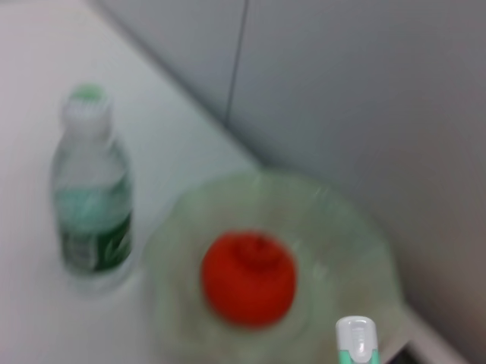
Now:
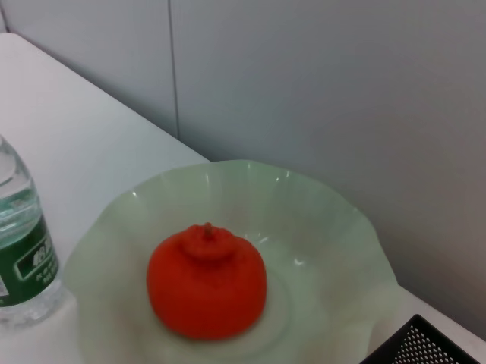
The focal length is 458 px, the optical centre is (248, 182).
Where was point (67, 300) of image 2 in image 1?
[133, 271]
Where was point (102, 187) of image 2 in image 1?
[160, 175]
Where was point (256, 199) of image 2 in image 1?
[293, 211]
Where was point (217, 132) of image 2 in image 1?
[262, 140]
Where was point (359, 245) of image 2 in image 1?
[375, 268]
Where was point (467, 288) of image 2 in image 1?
[452, 313]
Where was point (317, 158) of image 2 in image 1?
[348, 184]
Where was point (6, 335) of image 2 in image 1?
[84, 293]
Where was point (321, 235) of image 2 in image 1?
[343, 252]
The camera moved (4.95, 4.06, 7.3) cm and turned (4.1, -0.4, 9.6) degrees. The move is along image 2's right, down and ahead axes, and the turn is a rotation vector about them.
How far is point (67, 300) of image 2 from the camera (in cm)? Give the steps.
Match in image 1: (133, 271)
Lens distortion: small
With the camera's turn undone = (133, 271) rotated by (-4.1, 0.4, -9.6) degrees = (154, 323)
Parallax in x = 154 - 67 = 87 px
Pixels from centre = 154 - 248 = -94 px
Depth = (focal length · move right - pixels from centre · move ahead) / parallax = (458 · 4.95 - (-94) · 7.3) / 87 = (2267.1 - (-686.2)) / 87 = 2953.3 / 87 = 33.9 cm
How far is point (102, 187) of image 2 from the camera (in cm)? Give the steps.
Match in image 1: (160, 175)
Lens distortion: small
With the camera's turn undone = (160, 175) rotated by (-4.1, 0.4, -9.6) degrees = (166, 222)
Parallax in x = 166 - 102 = 64 px
Pixels from centre = 166 - 248 = -82 px
Depth = (focal length · move right - pixels from centre · move ahead) / parallax = (458 · 4.95 - (-82) · 7.3) / 64 = (2267.1 - (-598.6)) / 64 = 2865.7 / 64 = 44.8 cm
